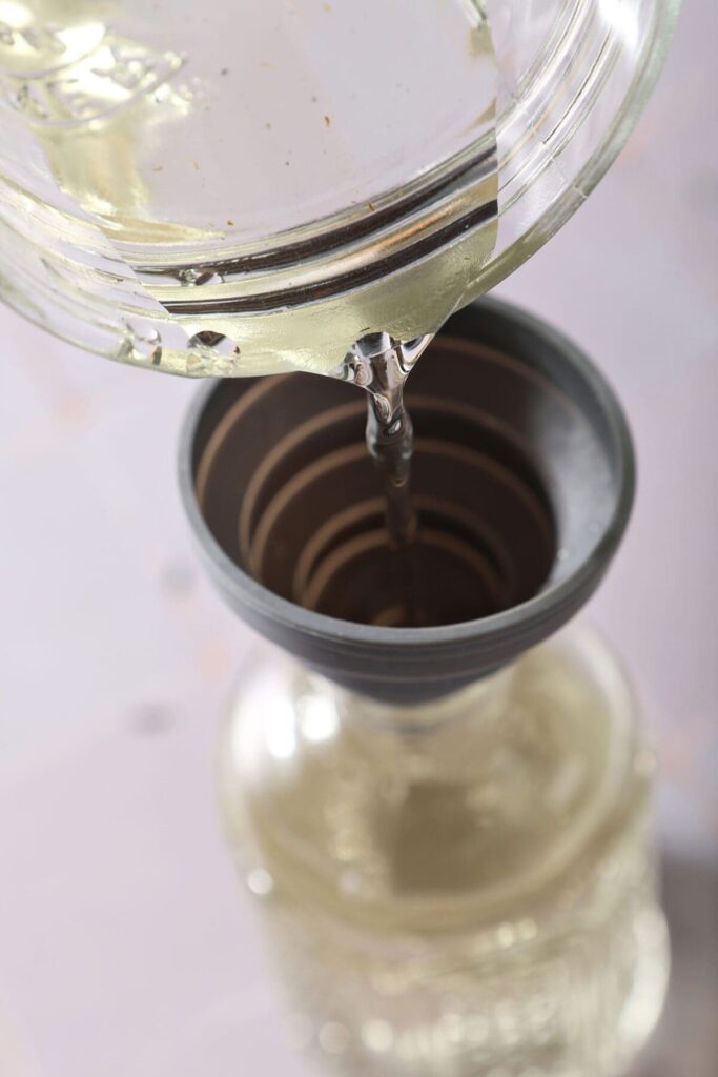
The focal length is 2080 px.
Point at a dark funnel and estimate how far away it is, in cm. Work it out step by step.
Pixel: (470, 503)
Edges: (203, 554), (632, 458)
Span in pixels = sqrt((632 - 203)^2 + (554 - 458)^2) = 440 px
Real span: about 7.8 cm
Distance = focal length * real span / span in pixels = 2080 * 7.8 / 440 = 36.9 cm
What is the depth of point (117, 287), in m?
0.292
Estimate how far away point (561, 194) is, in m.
0.298
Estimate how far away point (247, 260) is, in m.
0.278
